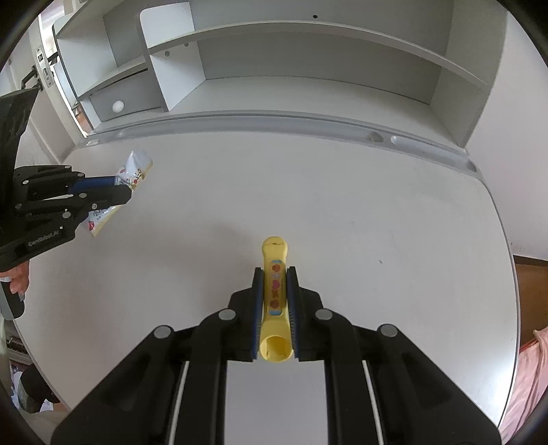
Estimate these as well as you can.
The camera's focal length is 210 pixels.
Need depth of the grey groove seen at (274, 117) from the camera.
25.1 cm.

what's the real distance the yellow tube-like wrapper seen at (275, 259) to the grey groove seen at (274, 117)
approx 20.3 cm

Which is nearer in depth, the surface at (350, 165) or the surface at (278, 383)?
The closer one is the surface at (278, 383).

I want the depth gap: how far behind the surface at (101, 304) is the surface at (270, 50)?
Depth difference is 16.3 cm.

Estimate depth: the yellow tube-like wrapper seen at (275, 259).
The yellow tube-like wrapper seen at (275, 259) sits about 12.9 cm away.

